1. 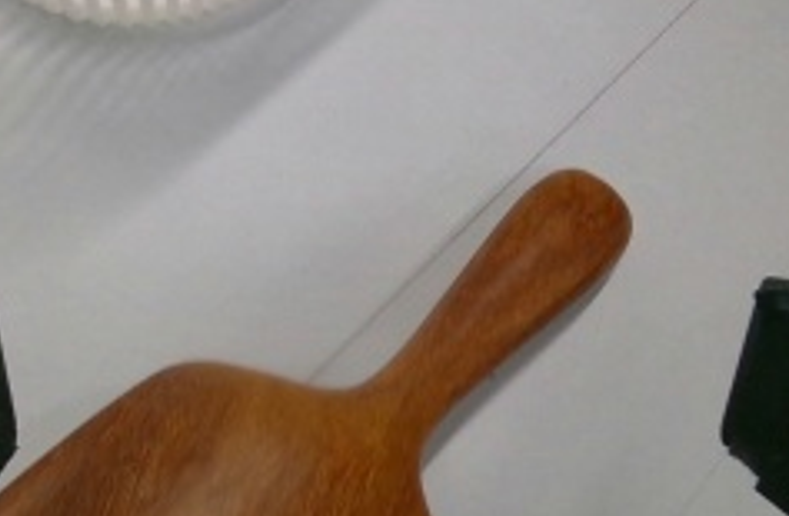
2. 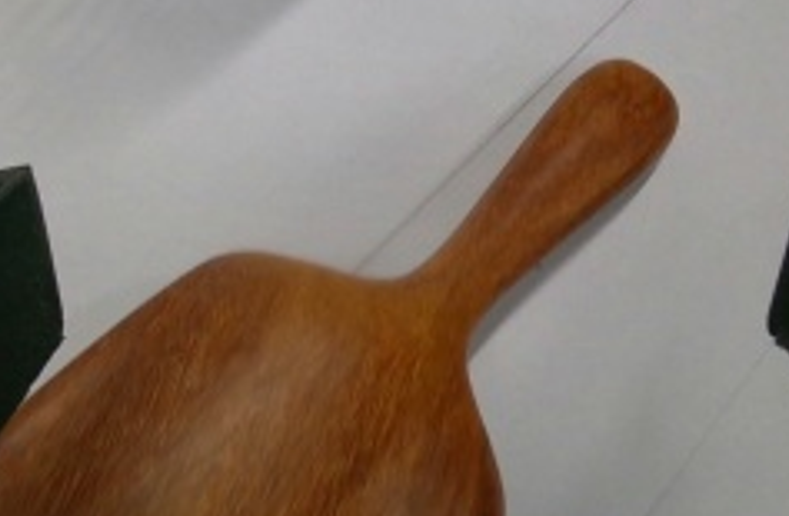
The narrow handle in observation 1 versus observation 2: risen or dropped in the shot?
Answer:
dropped
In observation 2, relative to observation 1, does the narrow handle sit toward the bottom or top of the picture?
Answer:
top
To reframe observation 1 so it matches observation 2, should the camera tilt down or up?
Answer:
down
